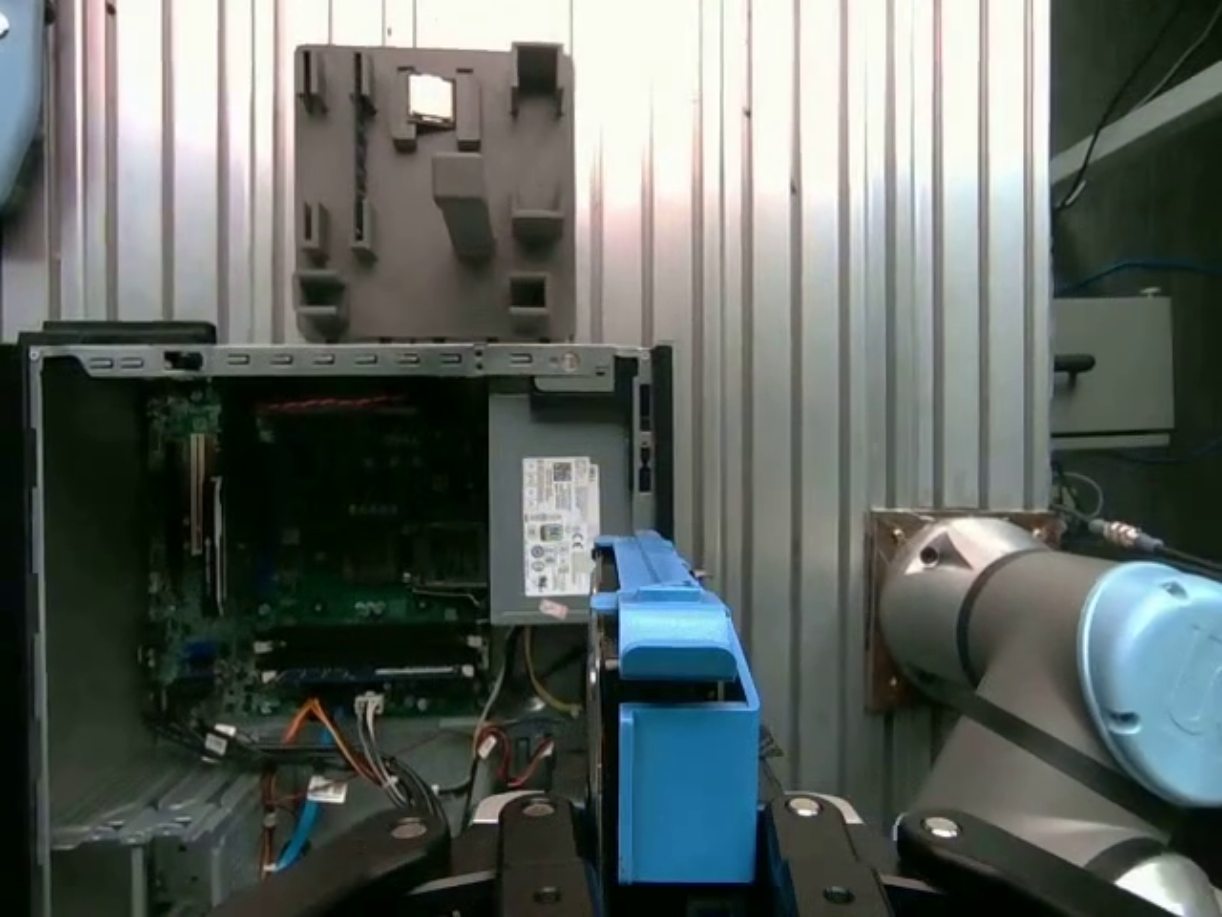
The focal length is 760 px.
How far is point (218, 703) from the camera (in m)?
0.541
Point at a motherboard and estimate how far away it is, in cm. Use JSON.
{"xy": [319, 516], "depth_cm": 55.0}
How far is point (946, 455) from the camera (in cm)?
61.6
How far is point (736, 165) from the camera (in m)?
0.598
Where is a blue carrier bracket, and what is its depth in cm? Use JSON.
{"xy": [690, 753], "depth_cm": 11.1}
